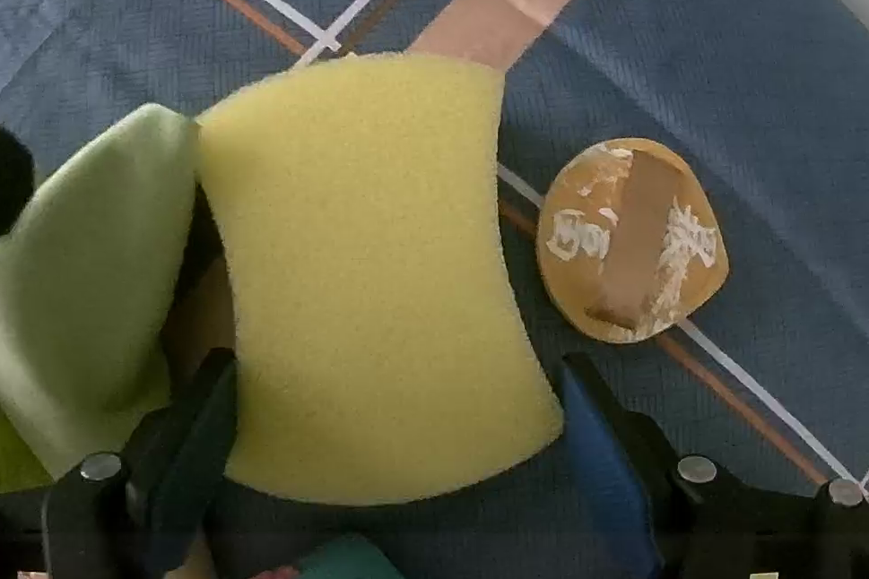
1. which way does the light green cloth located at <61, 306> need to move to get to the yellow sponge located at <390, 378>? left or right?
right
2. Is the yellow sponge located at <390, 378> too wide for the robot's fingers, which open to 2 centimetres? Yes or no?
yes
